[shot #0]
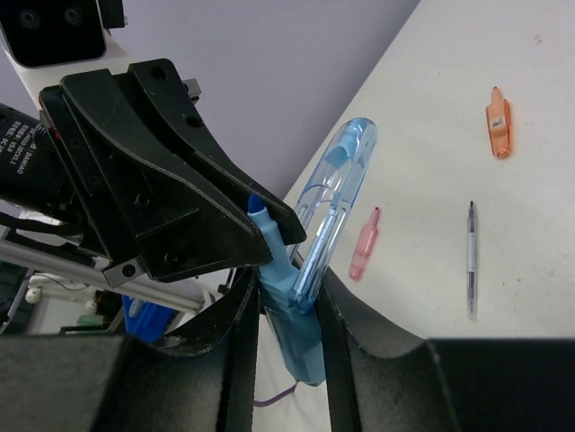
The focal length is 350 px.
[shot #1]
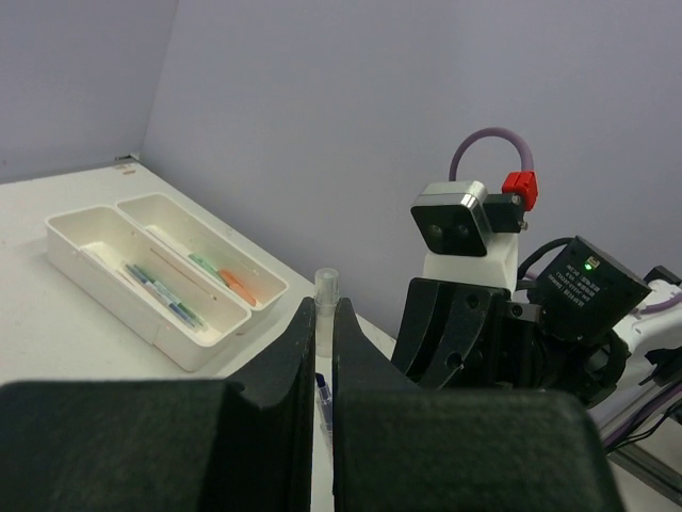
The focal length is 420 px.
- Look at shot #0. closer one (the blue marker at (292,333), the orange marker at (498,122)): The blue marker.
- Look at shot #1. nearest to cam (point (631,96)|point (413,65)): Point (631,96).
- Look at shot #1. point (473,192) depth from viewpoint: 23cm.
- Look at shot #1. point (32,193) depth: 62cm.
